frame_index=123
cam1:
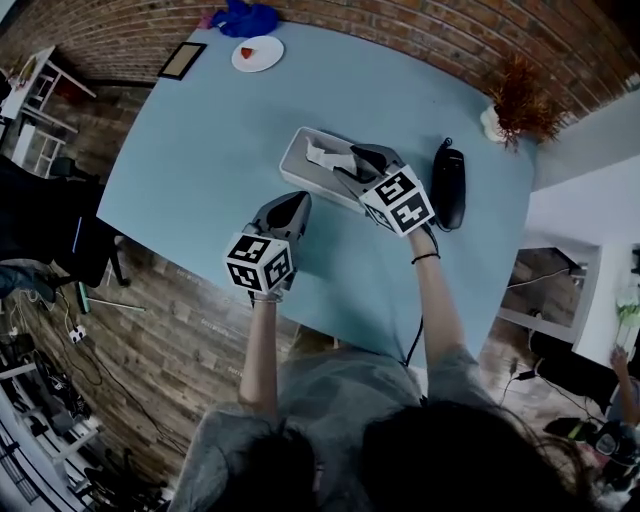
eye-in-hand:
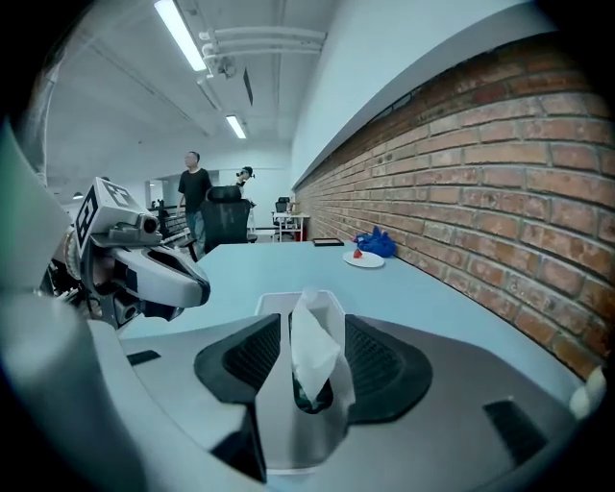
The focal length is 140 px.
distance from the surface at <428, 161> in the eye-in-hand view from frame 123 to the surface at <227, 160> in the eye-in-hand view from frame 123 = 200.3 inches
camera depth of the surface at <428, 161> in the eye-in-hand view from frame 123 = 14.8 inches
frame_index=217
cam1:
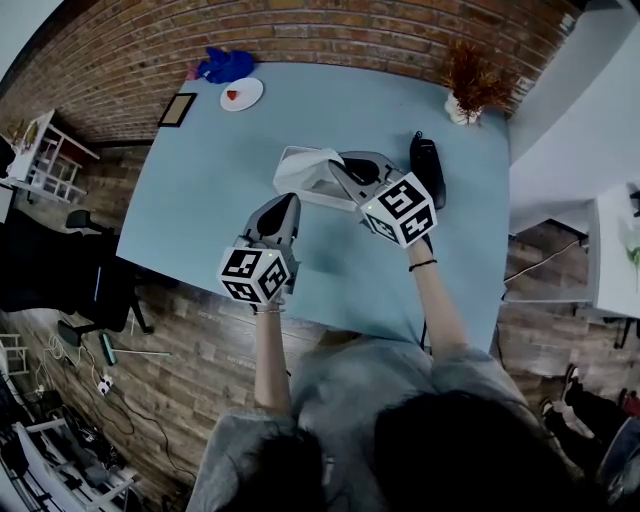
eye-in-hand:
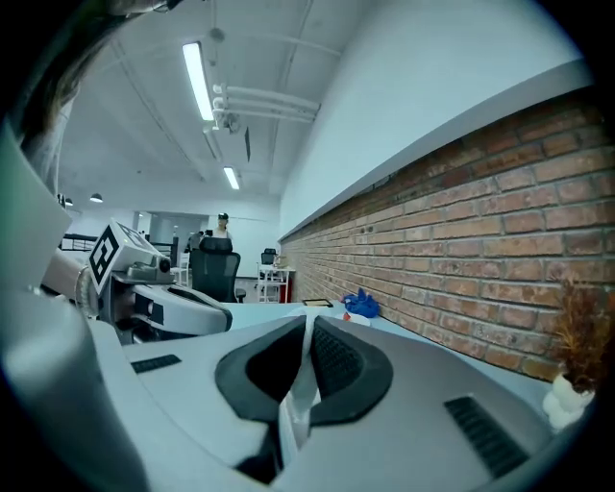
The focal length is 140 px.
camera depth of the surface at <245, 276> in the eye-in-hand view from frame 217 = 172.7 inches
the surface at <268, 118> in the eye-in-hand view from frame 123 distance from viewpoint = 110.0 inches
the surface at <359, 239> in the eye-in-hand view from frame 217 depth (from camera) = 33.6 inches
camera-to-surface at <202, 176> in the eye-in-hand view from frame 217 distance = 147.0 inches
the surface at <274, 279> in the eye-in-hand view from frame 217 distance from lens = 104.5 inches
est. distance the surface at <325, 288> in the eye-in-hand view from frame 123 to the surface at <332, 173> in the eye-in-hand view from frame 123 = 49.3 inches
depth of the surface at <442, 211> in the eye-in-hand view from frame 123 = 14.0 inches
